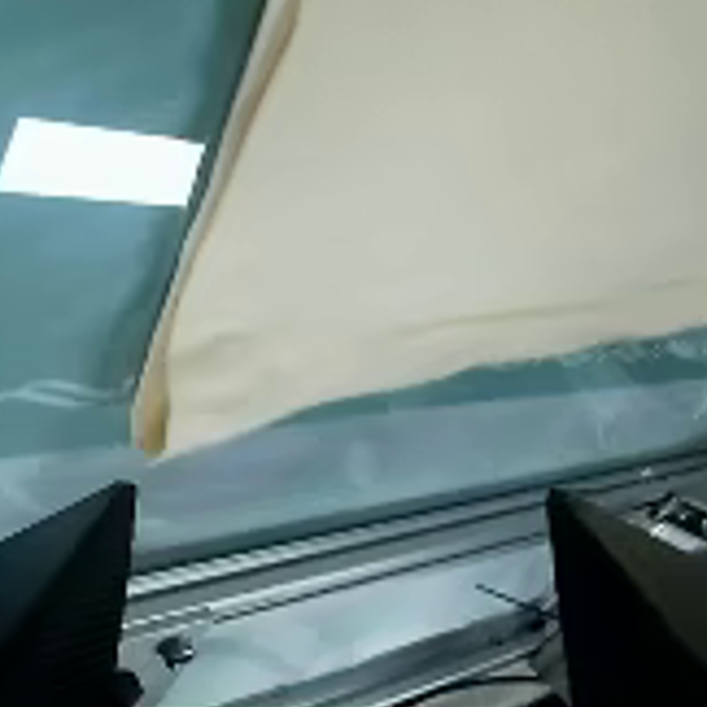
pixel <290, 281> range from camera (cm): 24.0
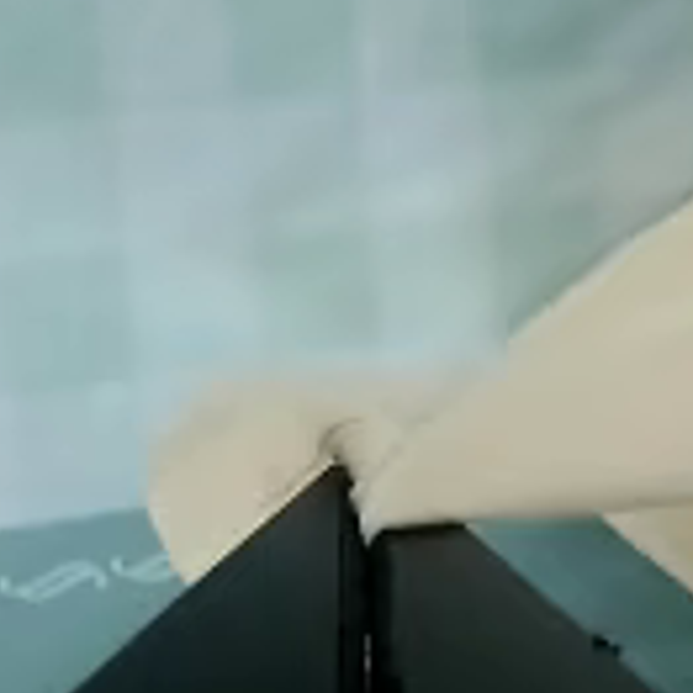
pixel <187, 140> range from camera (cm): 39.4
